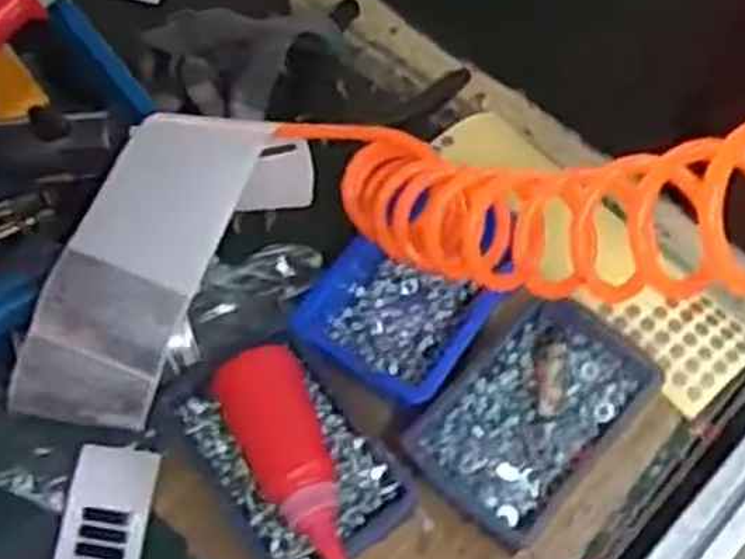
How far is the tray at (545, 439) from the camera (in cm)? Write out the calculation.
Edge pixels: (601, 321), (448, 504)
True size ≈ 14.4 cm
Size in the image = sqrt((601 - 448)^2 + (504 - 321)^2) = 239 px
Focal length ≈ 1030 px
Distance = focal length * true size / size in the image = 1030 * 14.4 / 239 = 62.1 cm
